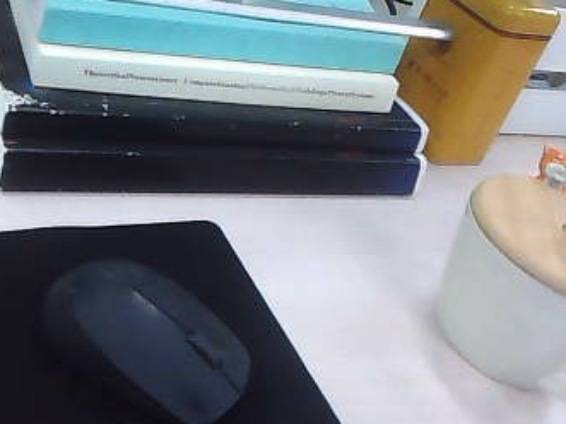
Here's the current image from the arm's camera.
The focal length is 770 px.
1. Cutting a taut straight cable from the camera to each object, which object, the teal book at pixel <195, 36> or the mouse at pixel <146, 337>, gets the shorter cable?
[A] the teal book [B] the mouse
[B] the mouse
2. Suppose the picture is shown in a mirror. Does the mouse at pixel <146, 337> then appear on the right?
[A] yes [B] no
[A] yes
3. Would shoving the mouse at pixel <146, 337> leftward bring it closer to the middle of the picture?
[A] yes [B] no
[B] no
